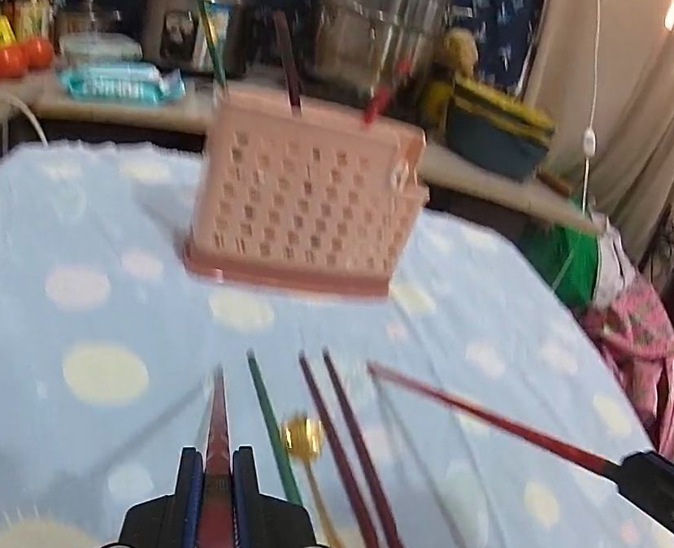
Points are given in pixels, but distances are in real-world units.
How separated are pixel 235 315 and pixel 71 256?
0.140 metres

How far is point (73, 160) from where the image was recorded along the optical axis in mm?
499

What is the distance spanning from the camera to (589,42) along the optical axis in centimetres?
113.1

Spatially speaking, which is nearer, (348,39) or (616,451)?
(616,451)

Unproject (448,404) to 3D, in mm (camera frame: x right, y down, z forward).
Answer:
(85, 93, 355)

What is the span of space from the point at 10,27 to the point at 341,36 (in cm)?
71.8

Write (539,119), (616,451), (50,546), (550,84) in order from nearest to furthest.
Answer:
(50,546) → (616,451) → (539,119) → (550,84)

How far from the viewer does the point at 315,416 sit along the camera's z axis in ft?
0.987

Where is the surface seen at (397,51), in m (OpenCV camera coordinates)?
(0.138, -0.433, 0.914)

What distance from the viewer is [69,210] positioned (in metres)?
0.407

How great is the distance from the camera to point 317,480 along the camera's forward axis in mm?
261

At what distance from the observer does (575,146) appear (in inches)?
50.37

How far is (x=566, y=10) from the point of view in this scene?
1100mm

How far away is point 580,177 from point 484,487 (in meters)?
1.345

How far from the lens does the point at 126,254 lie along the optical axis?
37.7 cm

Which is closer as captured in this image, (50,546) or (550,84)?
(50,546)

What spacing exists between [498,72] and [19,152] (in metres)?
1.138
